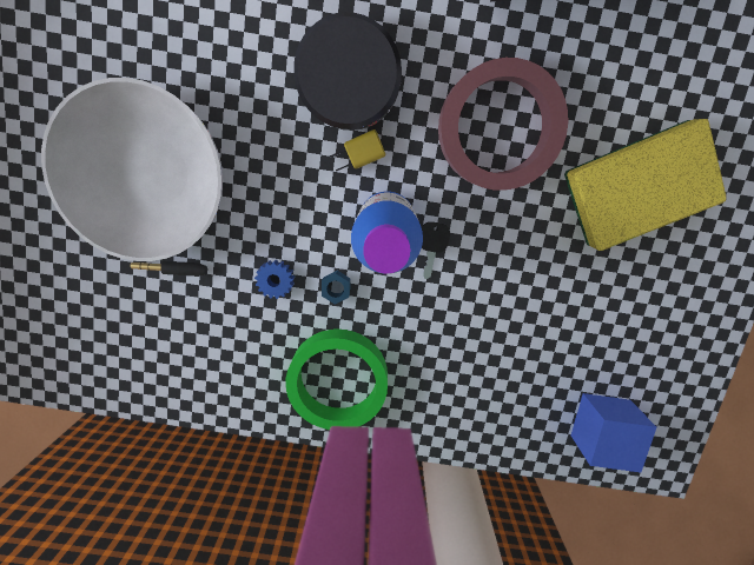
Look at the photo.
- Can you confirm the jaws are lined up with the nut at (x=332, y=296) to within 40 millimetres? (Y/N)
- N
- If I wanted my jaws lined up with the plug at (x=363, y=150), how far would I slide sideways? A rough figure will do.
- About 1 centimetre left, I think.
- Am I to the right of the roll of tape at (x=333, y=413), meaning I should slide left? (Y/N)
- Y
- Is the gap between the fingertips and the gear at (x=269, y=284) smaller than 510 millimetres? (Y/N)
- Y
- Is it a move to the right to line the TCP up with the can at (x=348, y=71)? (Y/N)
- N
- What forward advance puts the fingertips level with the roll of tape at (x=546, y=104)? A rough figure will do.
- Estimated 33 centimetres.
